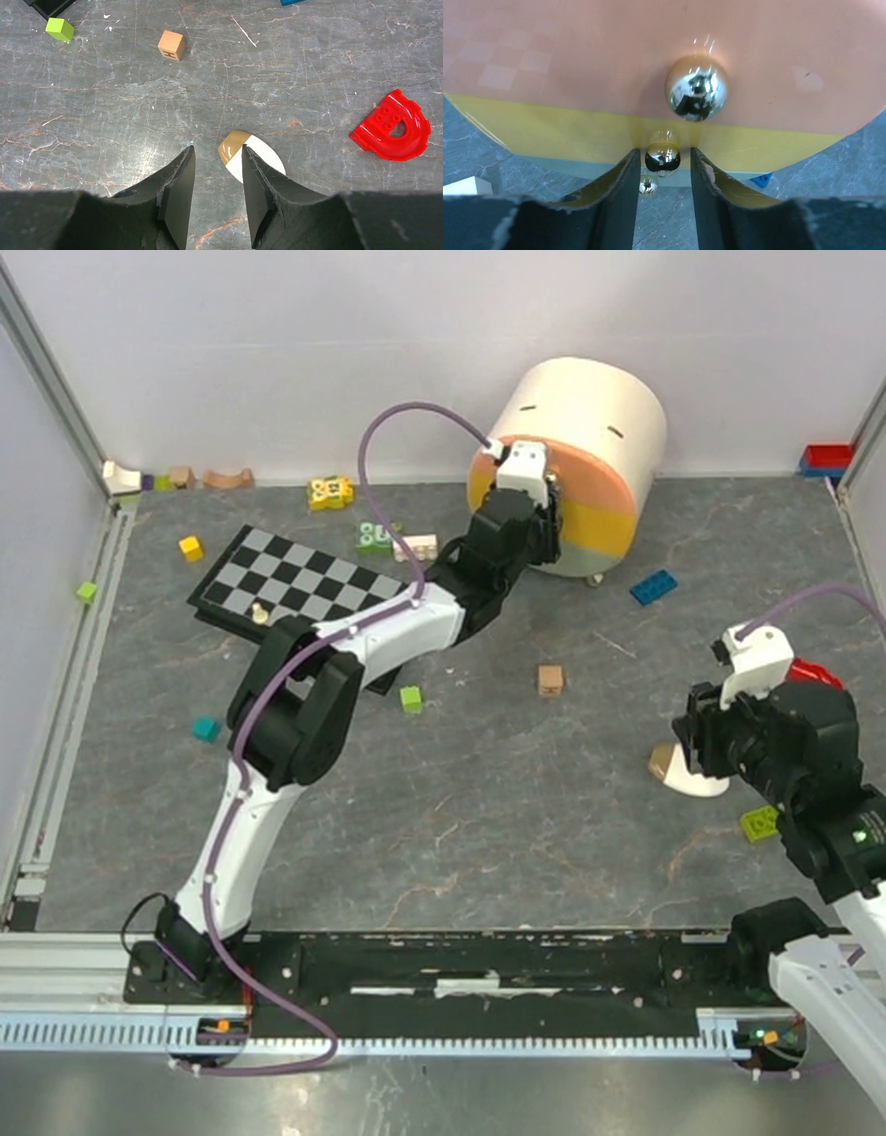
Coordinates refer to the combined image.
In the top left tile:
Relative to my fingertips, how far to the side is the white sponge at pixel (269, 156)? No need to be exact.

Right 7 cm

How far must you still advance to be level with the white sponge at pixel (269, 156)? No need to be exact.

8 cm

